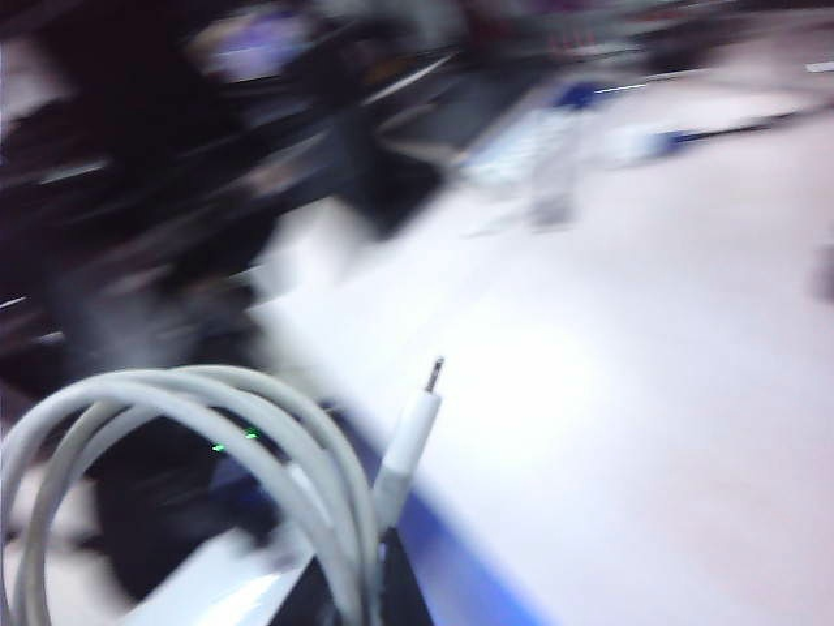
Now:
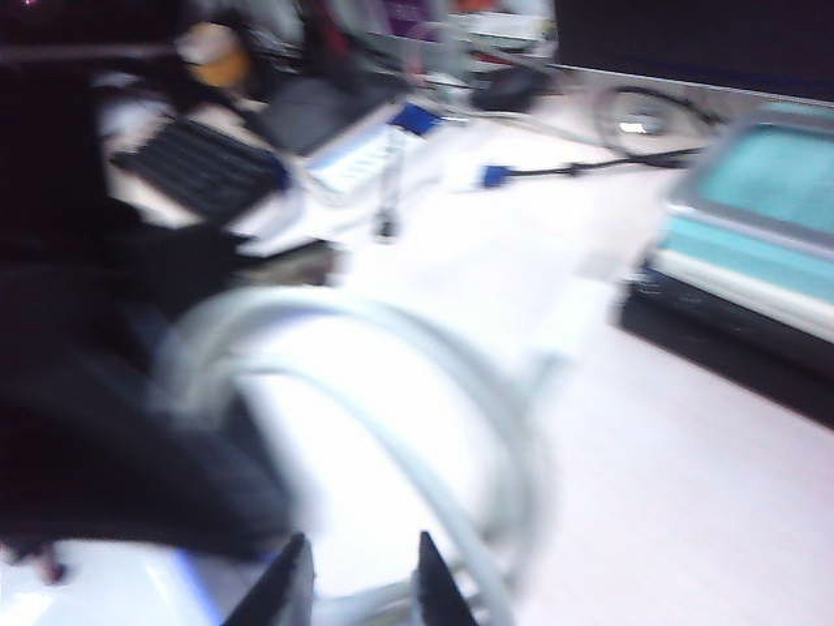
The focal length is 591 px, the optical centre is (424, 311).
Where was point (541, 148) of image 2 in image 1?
[717, 105]
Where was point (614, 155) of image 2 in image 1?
[809, 101]
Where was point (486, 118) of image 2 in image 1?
[652, 81]
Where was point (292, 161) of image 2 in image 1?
[443, 161]
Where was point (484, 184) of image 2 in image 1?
[653, 155]
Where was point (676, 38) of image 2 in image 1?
out of view
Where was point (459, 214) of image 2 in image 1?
[628, 192]
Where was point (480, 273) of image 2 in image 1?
[660, 253]
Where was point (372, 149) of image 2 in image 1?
[526, 136]
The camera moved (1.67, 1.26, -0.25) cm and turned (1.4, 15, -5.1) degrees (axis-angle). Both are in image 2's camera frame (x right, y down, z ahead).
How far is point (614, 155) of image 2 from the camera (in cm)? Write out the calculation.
In image 1: (809, 101)
Lens distortion: small
Without the rotation = (809, 101) rotated by (-1.4, -15, 5.1) degrees = (629, 166)
Shift in x = 629 - 614 = 15 px
Pixels from centre = 629 - 424 = 205 px
Depth = (focal length × move right - pixels from centre × move ahead) / shift = (591 × 1.67 - 205 × (-0.25)) / 15 = (986.97 - (-51.25)) / 15 = 1038.22 / 15 = 69.2 cm
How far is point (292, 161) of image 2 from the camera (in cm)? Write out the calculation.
In image 1: (443, 161)
Lens distortion: small
Without the rotation = (443, 161) rotated by (-1.4, -15, 5.1) degrees = (299, 168)
Shift in x = 299 - 292 = 7 px, too small to triangulate
Depth by eye ≈ 89.8 cm
